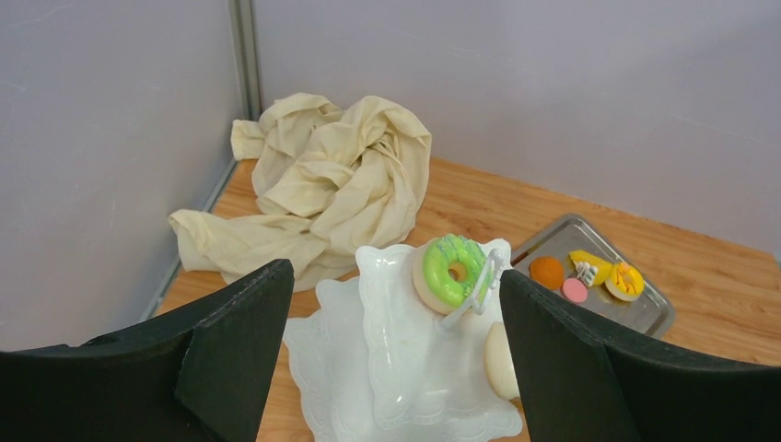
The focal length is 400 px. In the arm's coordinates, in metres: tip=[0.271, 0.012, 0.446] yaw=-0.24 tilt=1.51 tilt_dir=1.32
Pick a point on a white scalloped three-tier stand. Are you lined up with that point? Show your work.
White scalloped three-tier stand: pixel (386, 358)
Going straight down, the gripper lands at: (338, 421)
Error right in the picture ≈ 0.026 m
Error up in the picture ≈ 0.025 m
Picture right, in the arm's axes = (cos(yaw), sin(yaw)) = (cos(-0.24), sin(-0.24)) = (0.971, -0.238)
Picture up, in the arm's axes = (-sin(yaw), cos(yaw)) = (0.238, 0.971)
Move = error right × picture right + error up × picture up = 0.026 × (0.971, -0.238) + 0.025 × (0.238, 0.971) = (0.031, 0.018) m
New position = tip + move = (0.271, 0.012) + (0.031, 0.018) = (0.302, 0.030) m
Distance to move = √(0.031² + 0.018²) = 0.036 m
Lined up (within 0.02 m)? 0.036 ≥ 0.02, so no
